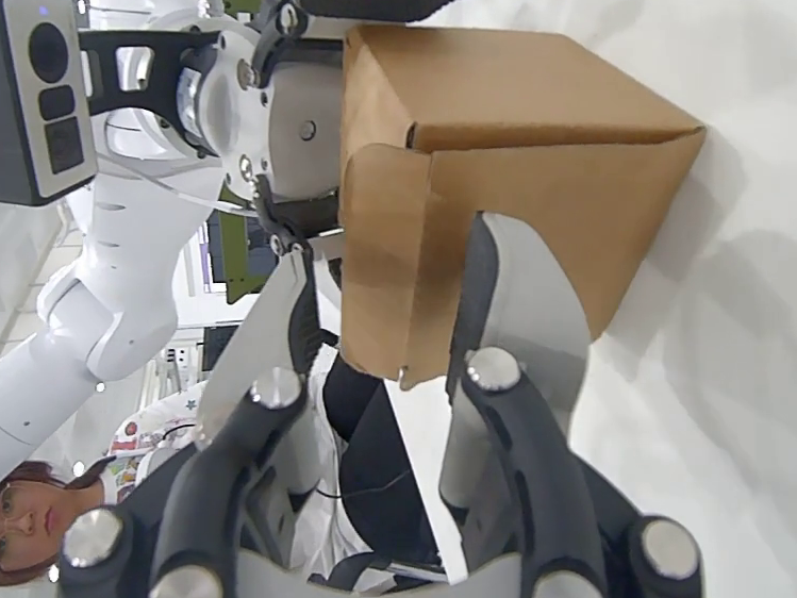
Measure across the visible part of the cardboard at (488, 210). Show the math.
Physical size ≈ 9.5 cm
Edge pixels: (341, 204), (663, 218)
Size in the image = √((663 − 341)² + (218 − 204)²) = 322 px
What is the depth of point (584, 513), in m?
0.07
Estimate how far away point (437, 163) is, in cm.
11.6
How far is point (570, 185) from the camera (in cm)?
13.2
